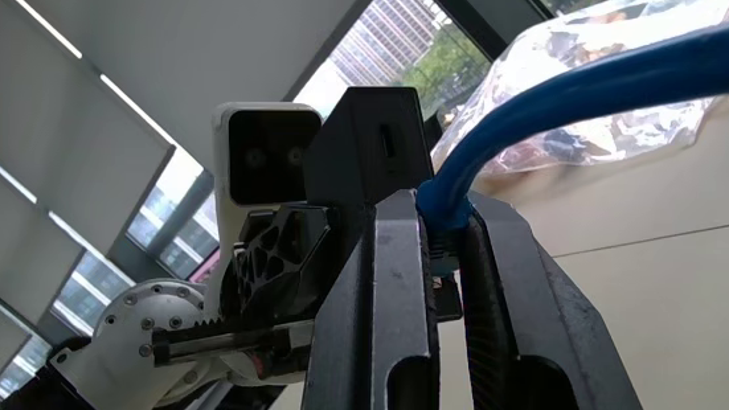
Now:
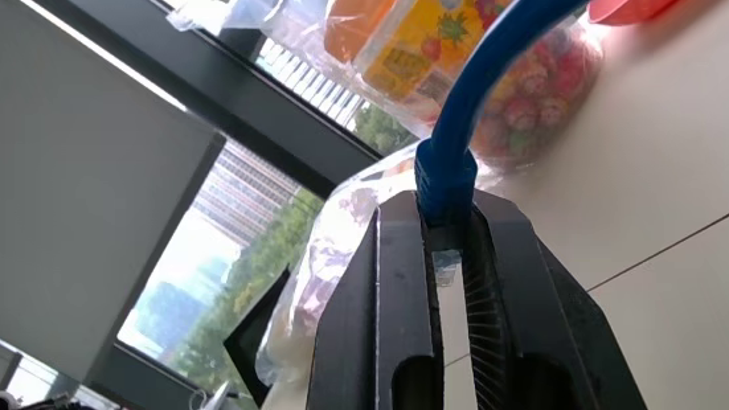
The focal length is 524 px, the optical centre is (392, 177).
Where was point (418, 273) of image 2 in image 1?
on the gripper
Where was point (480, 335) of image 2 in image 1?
on the gripper
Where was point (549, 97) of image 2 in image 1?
out of view
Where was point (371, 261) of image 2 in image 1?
on the gripper
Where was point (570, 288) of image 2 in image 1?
on the gripper
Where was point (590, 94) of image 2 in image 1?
out of view
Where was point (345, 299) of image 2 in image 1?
on the gripper
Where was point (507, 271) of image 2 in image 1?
on the gripper
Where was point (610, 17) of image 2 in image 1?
out of view
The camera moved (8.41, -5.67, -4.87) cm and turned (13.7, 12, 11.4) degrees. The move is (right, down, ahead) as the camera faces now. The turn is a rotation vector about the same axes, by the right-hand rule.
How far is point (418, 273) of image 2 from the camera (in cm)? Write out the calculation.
Same point in image 1: it moves with the camera, so can't triangulate
Depth: about 7.0 cm
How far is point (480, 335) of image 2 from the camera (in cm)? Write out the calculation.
Same point in image 1: it moves with the camera, so can't triangulate
Depth: about 7.2 cm
